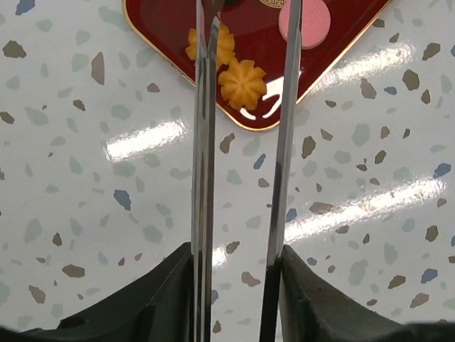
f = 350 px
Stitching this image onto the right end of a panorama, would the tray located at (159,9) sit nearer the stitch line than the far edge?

yes

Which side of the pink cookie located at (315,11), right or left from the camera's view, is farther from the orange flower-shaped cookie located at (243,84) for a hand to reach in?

right

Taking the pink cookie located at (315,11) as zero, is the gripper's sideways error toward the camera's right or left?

left

